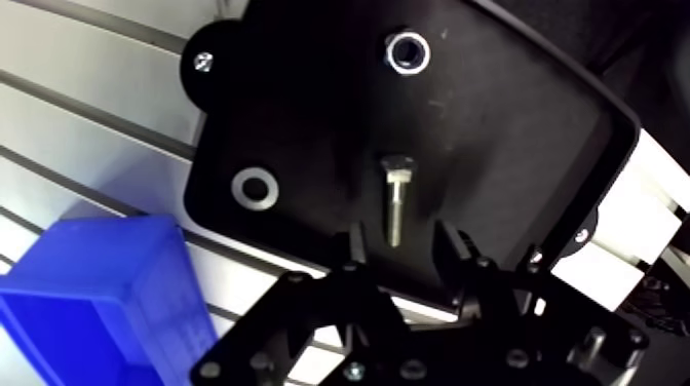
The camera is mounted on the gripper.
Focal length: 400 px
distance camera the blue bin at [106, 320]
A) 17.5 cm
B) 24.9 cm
B
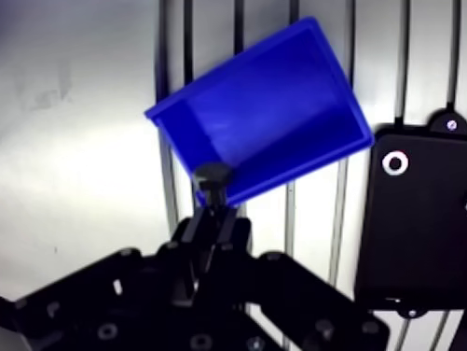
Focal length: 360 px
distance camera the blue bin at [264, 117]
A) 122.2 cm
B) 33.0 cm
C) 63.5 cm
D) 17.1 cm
B
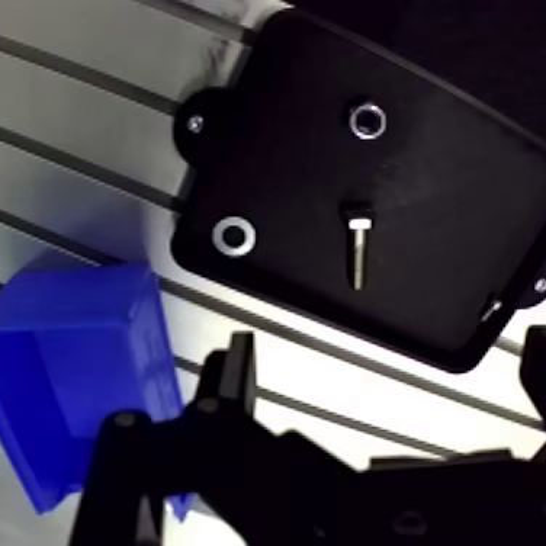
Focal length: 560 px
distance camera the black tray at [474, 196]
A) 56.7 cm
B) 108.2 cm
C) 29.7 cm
C
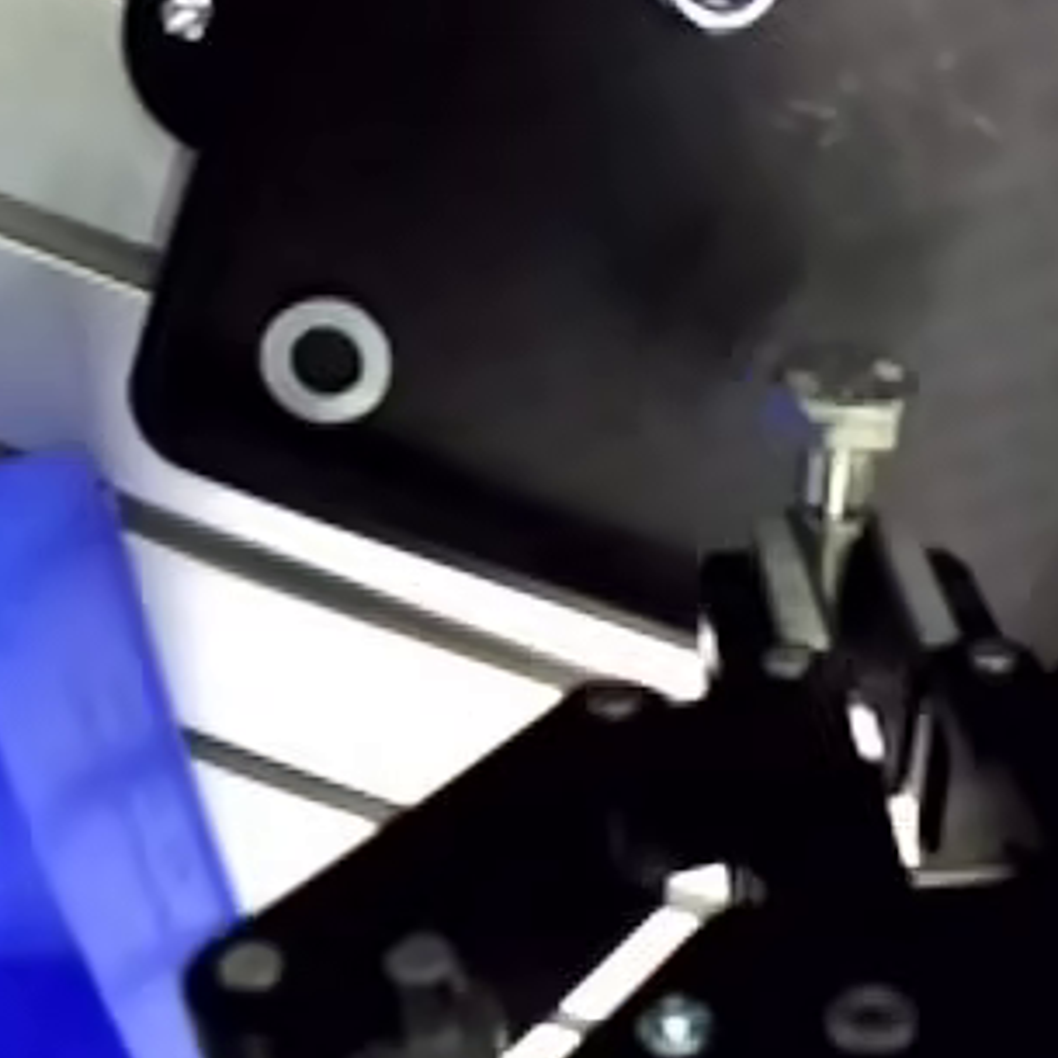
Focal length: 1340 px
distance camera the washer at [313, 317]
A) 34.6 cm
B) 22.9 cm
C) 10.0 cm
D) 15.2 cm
B
